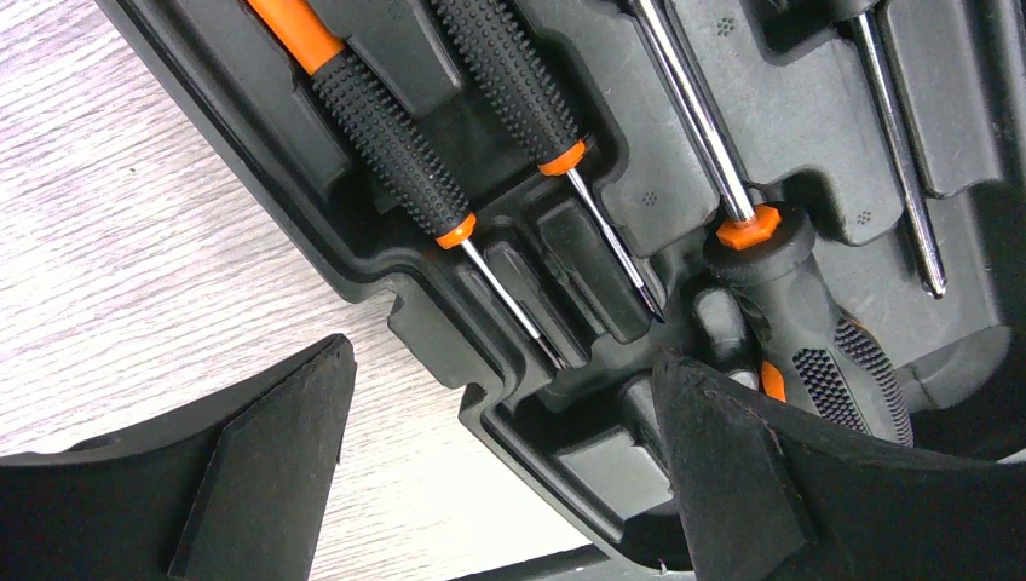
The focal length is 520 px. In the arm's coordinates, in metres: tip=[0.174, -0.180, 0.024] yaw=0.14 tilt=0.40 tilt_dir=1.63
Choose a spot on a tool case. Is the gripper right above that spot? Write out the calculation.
Tool case: at (564, 423)
Spot straight below the gripper: (501, 356)
Error right in the picture ≈ 0.018 m
Error up in the picture ≈ -0.022 m
Picture right, in the arm's axes = (cos(yaw), sin(yaw)) = (cos(0.14), sin(0.14)) = (0.990, 0.140)
Picture up, in the arm's axes = (-sin(yaw), cos(yaw)) = (-0.140, 0.990)
Move = error right · picture right + error up · picture up = 0.018 · (0.990, 0.140) + (-0.022) · (-0.140, 0.990) = (0.021, -0.019) m
Goal = tip + move = (0.174, -0.180) + (0.021, -0.019) = (0.195, -0.199) m
Distance to move = √(0.021² + (-0.019)²) = 0.028 m
Lined up (within 0.02 m)? 0.028 ≥ 0.02, so no
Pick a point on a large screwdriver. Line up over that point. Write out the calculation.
Large screwdriver: at (364, 108)
Spot straight below the gripper: (501, 356)
Error right in the picture ≈ -0.026 m
Error up in the picture ≈ 0.070 m
Picture right, in the arm's axes = (cos(yaw), sin(yaw)) = (cos(0.14), sin(0.14)) = (0.990, 0.140)
Picture up, in the arm's axes = (-sin(yaw), cos(yaw)) = (-0.140, 0.990)
Move = error right · picture right + error up · picture up = -0.026 · (0.990, 0.140) + 0.070 · (-0.140, 0.990) = (-0.036, 0.066) m
Goal = tip + move = (0.174, -0.180) + (-0.036, 0.066) = (0.138, -0.114) m
Distance to move = √((-0.036)² + 0.066²) = 0.075 m
Lined up before the move (within 0.02 m)? 0.075 ≥ 0.02, so no
